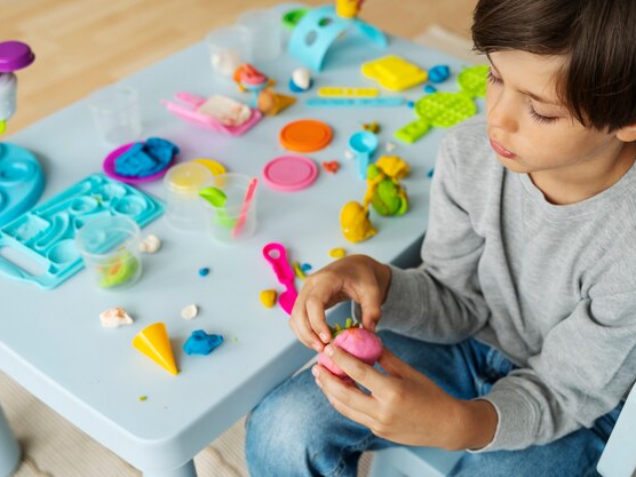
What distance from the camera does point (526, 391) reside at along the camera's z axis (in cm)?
83

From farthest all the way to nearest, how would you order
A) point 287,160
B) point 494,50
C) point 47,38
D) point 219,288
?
1. point 47,38
2. point 287,160
3. point 219,288
4. point 494,50

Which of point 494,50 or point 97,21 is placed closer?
point 494,50

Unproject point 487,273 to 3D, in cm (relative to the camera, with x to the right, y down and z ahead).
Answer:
(20, 4, 90)

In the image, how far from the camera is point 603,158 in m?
0.77

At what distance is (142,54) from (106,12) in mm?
304

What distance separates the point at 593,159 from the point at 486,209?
13 cm

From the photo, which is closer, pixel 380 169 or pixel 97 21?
pixel 380 169

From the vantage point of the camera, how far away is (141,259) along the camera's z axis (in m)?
0.87

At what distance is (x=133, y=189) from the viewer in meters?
0.95

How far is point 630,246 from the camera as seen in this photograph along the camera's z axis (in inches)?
29.5

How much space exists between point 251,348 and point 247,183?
0.26 metres

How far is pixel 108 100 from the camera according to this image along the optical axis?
3.41 feet

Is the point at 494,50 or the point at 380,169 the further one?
the point at 380,169

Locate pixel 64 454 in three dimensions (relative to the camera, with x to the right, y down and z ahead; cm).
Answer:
(-39, 34, 120)

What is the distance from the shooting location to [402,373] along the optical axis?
75 centimetres

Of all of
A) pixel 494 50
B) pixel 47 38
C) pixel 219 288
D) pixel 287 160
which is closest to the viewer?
pixel 494 50

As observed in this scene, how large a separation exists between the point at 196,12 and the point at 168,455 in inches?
75.6

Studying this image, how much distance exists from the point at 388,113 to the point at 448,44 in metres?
1.26

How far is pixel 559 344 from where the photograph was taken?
82cm

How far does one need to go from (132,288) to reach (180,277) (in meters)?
0.05

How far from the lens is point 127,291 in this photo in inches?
32.7
